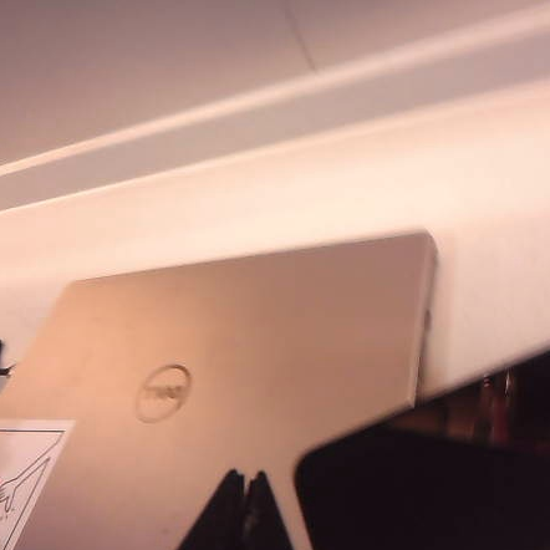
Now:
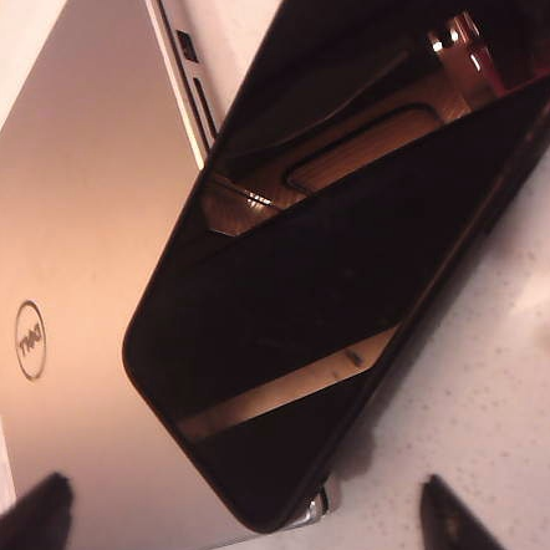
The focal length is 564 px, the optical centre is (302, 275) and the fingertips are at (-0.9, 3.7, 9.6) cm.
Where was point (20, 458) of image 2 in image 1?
[75, 466]
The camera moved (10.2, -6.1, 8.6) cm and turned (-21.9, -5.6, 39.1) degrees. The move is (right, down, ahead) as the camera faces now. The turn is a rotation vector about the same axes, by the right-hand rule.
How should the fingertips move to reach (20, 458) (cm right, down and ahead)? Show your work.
Match in image 1: (75, 466)
Lens distortion: small
Corrected for the turn = (75, 466) rotated by (21.9, 5.6, -39.1) degrees = (235, 328)
Disparity in x = 235 - 20 = 215 px
Pixels from centre = 235 - 302 = -67 px
Depth = (focal length * move right - pixels from centre * move ahead) / disparity = (564 * 10.2 - (-67) * 8.6) / 215 = (5752.8 - (-576.2)) / 215 = 6329 / 215 = 29.4 cm
Right of the camera = (x - centre x) * depth / focal length = (20 - 302) * 29.4 / 564 = -14.7 cm
Down from the camera = (y - centre y) * depth / focal length = (458 - 275) * 29.4 / 564 = 9.5 cm
Offset = (right, down, depth) - fingertips = (-14.7, 9.5, 29.4) - (-0.9, 3.7, 9.6) = (-13.8, 5.8, 19.8) cm
Between the fingers? no
